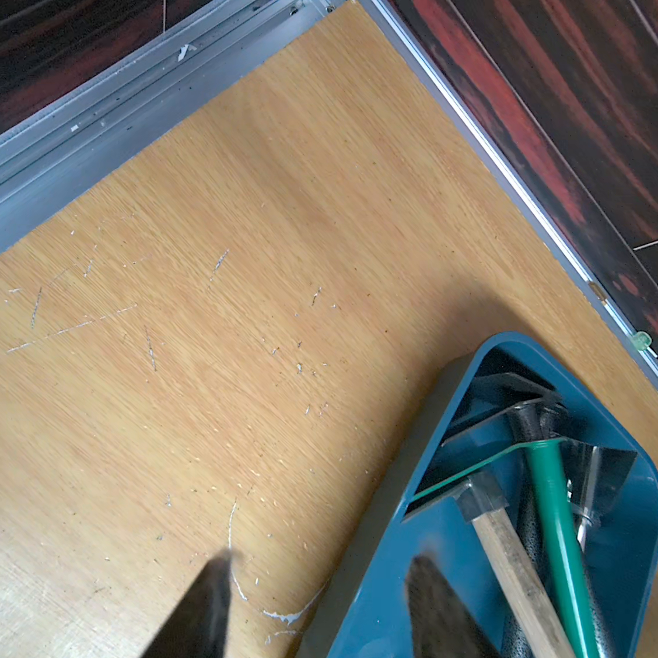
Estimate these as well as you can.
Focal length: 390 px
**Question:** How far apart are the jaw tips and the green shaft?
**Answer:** about 305 millimetres

